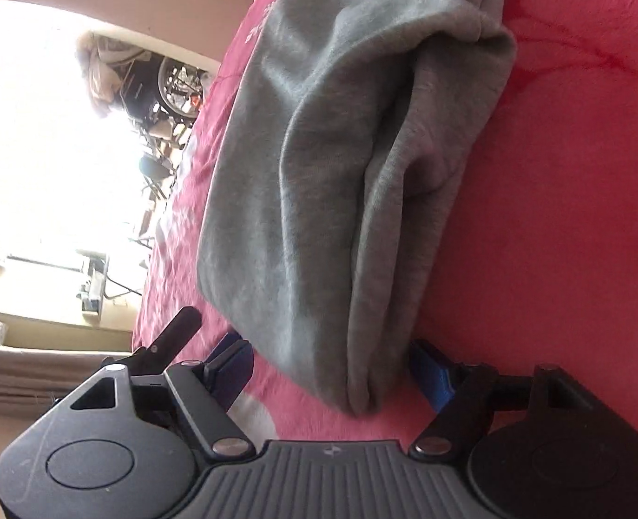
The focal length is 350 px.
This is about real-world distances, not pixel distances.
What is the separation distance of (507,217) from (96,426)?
13.8 cm

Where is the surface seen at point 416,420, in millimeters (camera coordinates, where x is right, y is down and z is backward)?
(41, 68, -132)

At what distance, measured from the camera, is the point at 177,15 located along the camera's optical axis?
104.5cm

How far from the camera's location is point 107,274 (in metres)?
1.688

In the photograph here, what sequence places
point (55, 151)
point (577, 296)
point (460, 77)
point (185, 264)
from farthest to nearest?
point (55, 151) → point (185, 264) → point (460, 77) → point (577, 296)

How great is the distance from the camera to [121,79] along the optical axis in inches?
52.84

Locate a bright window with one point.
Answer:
[34,131]

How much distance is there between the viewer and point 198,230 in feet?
1.184

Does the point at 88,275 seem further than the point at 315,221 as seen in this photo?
Yes

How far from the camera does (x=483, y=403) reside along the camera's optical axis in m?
0.071

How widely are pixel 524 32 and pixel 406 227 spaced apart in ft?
0.357

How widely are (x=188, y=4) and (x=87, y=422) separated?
151.6cm

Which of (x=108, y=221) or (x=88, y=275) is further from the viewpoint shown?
(x=108, y=221)

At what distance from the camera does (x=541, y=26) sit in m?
0.104

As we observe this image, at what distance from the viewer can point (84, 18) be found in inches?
34.63

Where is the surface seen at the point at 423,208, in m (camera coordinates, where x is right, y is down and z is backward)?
(0.039, -0.019, -0.124)

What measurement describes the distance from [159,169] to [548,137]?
2074mm

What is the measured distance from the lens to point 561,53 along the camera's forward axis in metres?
0.098
